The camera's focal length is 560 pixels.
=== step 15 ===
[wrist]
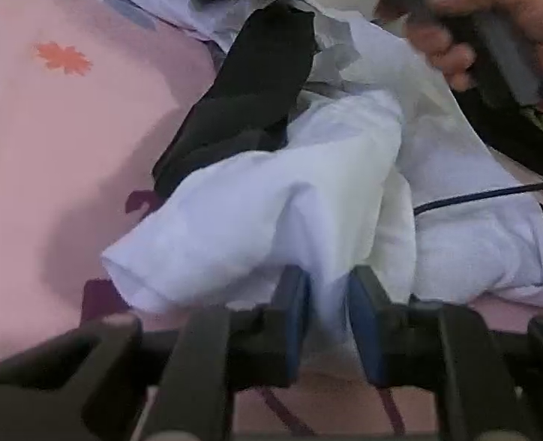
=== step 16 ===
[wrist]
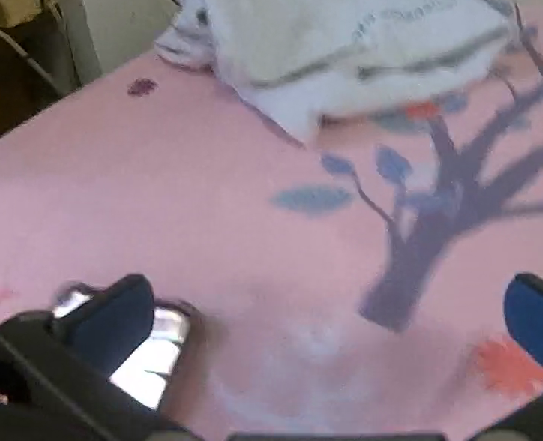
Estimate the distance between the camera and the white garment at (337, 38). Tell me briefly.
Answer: About 404 millimeters from the camera.
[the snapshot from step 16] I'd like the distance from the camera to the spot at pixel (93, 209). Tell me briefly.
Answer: 343 millimeters, roughly.
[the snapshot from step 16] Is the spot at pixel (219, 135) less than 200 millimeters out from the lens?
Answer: No.
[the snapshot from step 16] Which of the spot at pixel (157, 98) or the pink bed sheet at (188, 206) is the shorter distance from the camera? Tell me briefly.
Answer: The pink bed sheet at (188, 206), it seems.
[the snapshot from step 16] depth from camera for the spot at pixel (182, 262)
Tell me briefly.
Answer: Close to 293 millimeters.
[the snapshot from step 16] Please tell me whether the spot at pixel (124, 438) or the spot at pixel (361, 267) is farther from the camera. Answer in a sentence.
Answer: The spot at pixel (361, 267) lies farther out.
